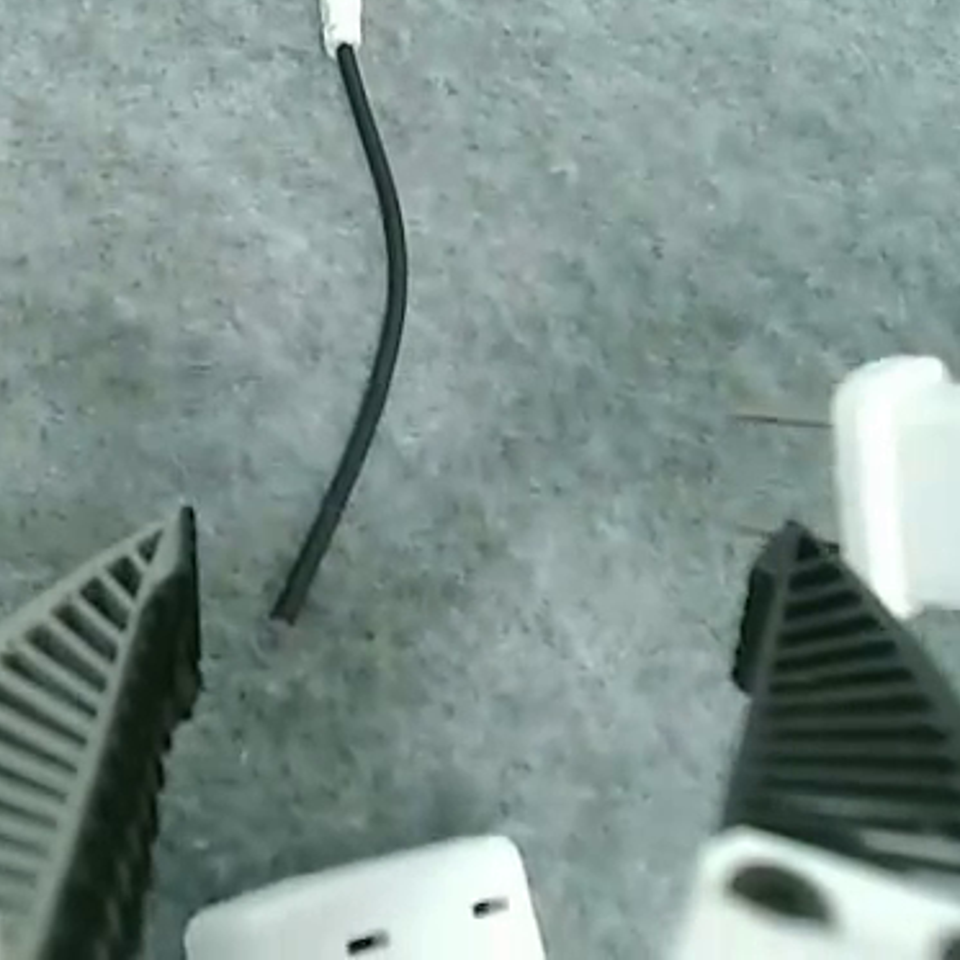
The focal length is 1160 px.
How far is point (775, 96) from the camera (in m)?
0.316
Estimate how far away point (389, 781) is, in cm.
19.0
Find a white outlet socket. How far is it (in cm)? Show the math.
Position in the image: (364, 917)
Opposite edges: (238, 896), (528, 896)
Size in pixels = 528 - 238 = 290 px
Real size: about 4.2 cm
Depth = focal length * real size / size in pixels = 1160 * 4.2 / 290 = 16.8 cm
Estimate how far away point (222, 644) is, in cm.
18.9
